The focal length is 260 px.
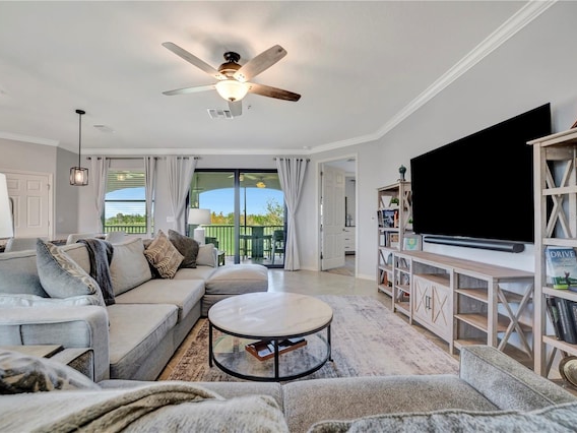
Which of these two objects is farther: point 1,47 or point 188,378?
point 1,47

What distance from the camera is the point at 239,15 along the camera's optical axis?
193 cm

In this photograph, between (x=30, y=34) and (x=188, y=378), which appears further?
(x=30, y=34)

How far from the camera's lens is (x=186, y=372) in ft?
6.05

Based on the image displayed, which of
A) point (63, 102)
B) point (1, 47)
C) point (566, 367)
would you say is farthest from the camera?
point (63, 102)

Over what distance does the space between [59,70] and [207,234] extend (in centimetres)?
405

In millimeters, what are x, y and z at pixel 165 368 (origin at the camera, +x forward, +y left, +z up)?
(1895, 916, -1124)

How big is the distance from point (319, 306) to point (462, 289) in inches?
49.5

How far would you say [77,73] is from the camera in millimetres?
2651

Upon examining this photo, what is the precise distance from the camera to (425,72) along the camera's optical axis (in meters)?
2.76

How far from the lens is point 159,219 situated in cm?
561

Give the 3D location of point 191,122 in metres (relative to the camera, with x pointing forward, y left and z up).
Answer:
(4.08, 1.55, 1.49)

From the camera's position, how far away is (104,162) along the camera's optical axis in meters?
5.54

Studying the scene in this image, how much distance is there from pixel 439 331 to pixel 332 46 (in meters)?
2.69

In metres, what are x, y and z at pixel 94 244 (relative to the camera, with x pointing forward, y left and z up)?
(2.13, 1.63, -0.24)

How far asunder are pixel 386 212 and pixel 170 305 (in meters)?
3.18

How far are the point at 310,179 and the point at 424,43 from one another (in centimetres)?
356

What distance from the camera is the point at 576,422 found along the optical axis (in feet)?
1.27

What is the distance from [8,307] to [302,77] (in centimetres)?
296

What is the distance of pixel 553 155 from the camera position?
5.44ft

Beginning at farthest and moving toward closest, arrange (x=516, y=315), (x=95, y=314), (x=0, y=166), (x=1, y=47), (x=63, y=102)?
(x=0, y=166)
(x=63, y=102)
(x=1, y=47)
(x=516, y=315)
(x=95, y=314)

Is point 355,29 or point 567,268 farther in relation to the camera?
point 355,29

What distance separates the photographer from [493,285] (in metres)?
1.87
